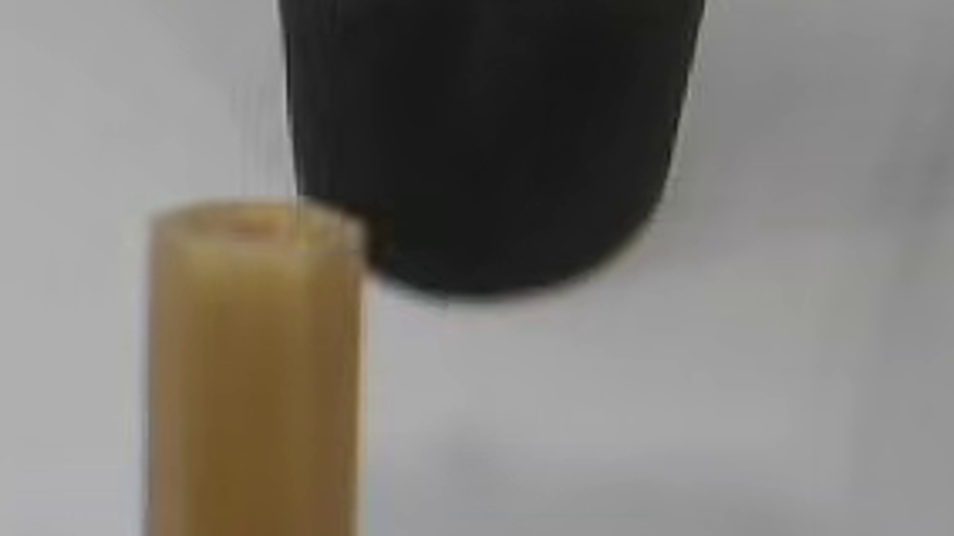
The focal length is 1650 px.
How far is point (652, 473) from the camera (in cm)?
32.3
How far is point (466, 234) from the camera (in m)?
0.319
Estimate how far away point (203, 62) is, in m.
0.384
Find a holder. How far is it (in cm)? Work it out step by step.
Pixel: (503, 48)
Edges: (284, 32), (696, 32)
Size in pixels = 696 - 284 = 412 px
Actual size ≈ 7.2 cm
Distance = focal length × actual size / size in pixels = 1650 × 7.2 / 412 = 28.8 cm
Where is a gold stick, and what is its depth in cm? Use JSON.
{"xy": [257, 473], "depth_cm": 9.9}
